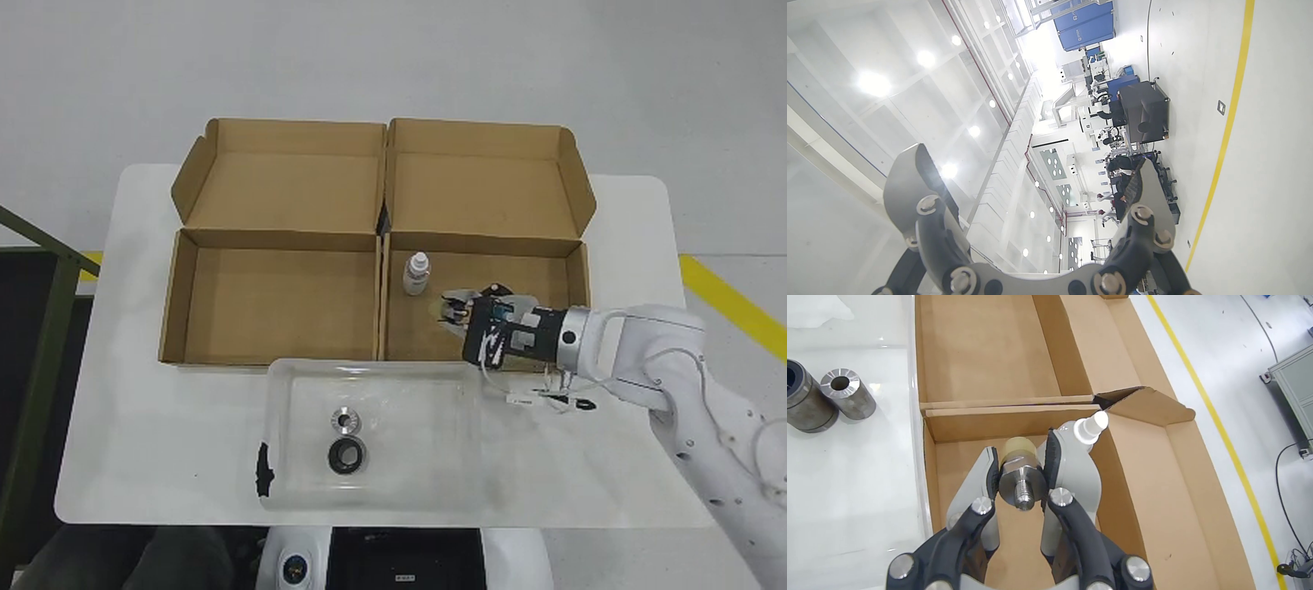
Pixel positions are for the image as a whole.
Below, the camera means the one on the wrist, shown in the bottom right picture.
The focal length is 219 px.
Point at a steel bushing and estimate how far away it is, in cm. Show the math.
Position in the image: (848, 394)
Endpoints: (836, 406), (861, 382)
Span in pixels = sqrt((861 - 836)^2 + (406 - 382)^2) = 35 px
Actual span: about 3.8 cm
Depth = focal length * actual span / span in pixels = 219 * 3.8 / 35 = 23.8 cm
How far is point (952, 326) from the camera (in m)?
0.344
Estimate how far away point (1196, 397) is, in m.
1.524
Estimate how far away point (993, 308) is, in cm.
37.8
